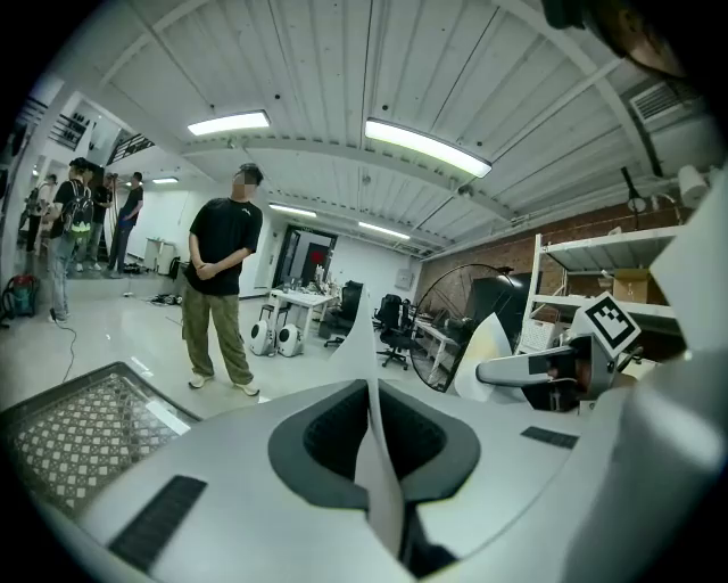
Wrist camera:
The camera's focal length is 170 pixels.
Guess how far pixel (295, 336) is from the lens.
2070 mm
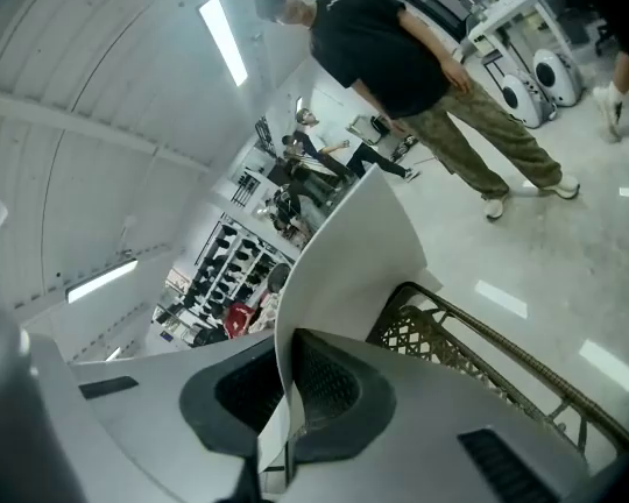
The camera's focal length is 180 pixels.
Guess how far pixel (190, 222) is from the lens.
3033 mm
